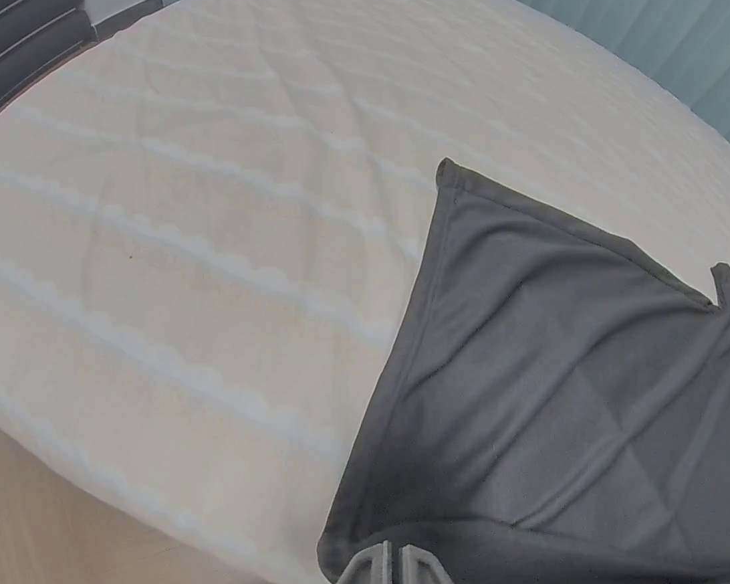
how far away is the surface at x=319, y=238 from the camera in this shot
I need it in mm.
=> 251 mm
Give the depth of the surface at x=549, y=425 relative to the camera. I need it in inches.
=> 7.6 in
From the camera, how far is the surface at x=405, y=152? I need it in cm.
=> 31.9 cm
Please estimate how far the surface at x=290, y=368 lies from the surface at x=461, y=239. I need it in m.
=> 0.159 m
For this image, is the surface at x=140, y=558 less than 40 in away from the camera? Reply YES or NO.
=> YES
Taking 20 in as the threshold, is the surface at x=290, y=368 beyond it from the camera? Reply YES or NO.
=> NO
